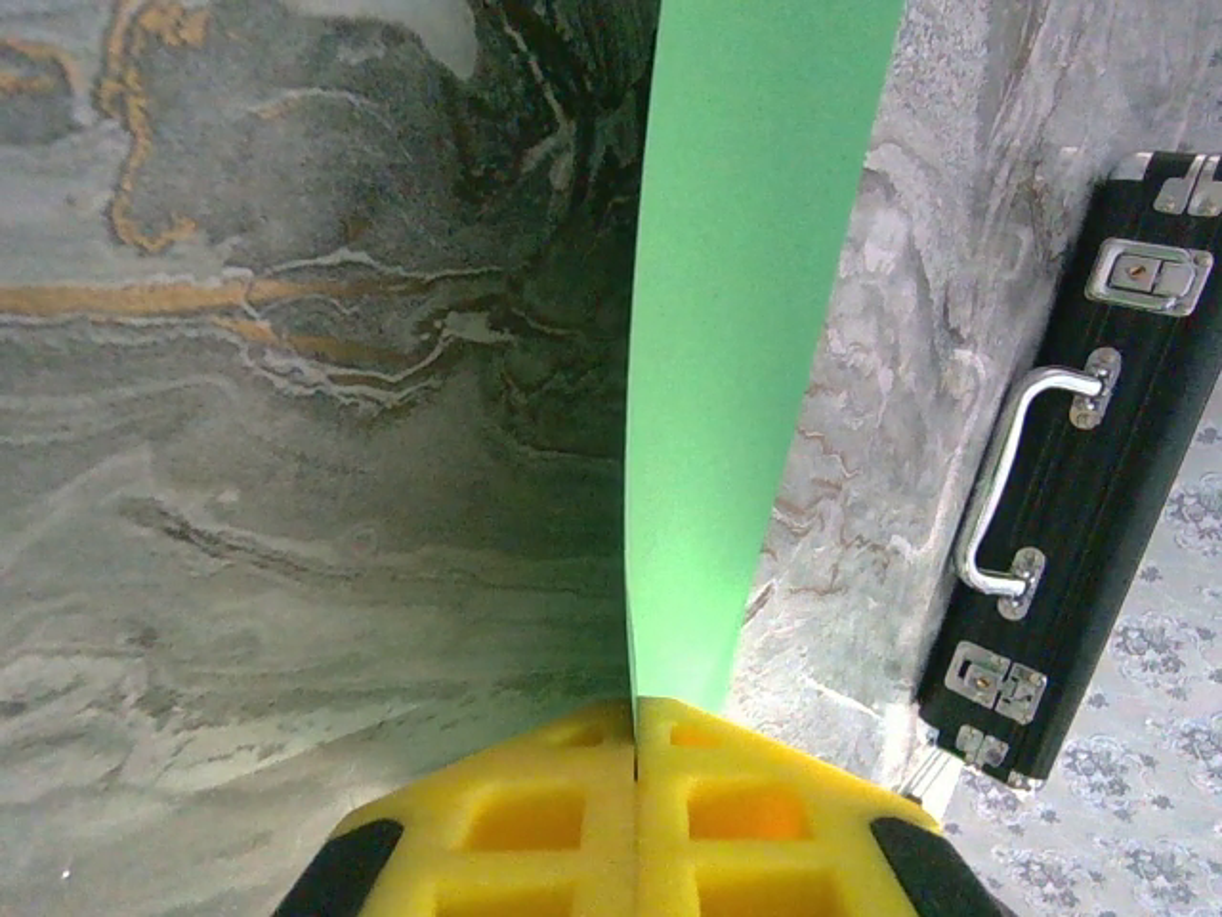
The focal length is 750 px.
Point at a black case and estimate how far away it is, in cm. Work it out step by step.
Location: (1089, 478)
Edge pixels: (999, 421), (1168, 492)
Size in pixels = √((1168 - 999)² + (492 - 421)²) = 183 px
True size ≈ 8.2 cm
Distance = focal length · true size / size in pixels = 750 · 8.2 / 183 = 33.6 cm
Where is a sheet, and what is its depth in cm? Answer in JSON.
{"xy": [745, 344], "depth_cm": 11.7}
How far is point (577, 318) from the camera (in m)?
0.100
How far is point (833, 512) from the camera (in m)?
0.203
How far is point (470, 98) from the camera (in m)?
0.077
